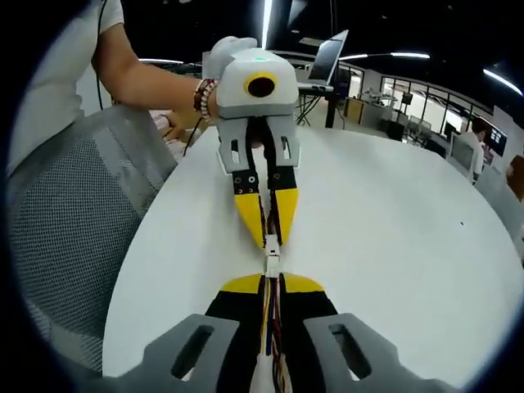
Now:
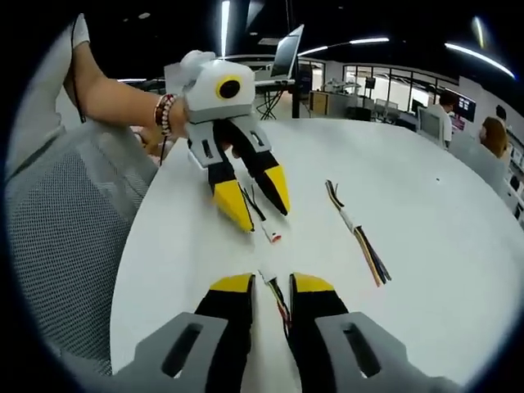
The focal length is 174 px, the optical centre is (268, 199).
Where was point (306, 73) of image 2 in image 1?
[345, 78]
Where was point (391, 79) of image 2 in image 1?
[428, 98]
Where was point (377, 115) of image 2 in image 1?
[409, 131]
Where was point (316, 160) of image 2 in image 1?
[342, 181]
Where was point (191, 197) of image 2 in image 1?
[205, 204]
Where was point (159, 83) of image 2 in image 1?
[196, 67]
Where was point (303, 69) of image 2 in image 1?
[342, 74]
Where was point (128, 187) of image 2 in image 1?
[144, 180]
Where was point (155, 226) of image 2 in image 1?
[164, 229]
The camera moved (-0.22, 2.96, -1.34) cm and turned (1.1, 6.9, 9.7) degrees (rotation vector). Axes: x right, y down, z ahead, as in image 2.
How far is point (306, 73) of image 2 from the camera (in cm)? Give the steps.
In image 1: (345, 78)
Lens distortion: too large to triangulate
Estimated depth: about 450.0 cm
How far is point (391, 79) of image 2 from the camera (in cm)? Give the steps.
In image 1: (428, 98)
Lens distortion: too large to triangulate
Estimated depth: about 346.3 cm
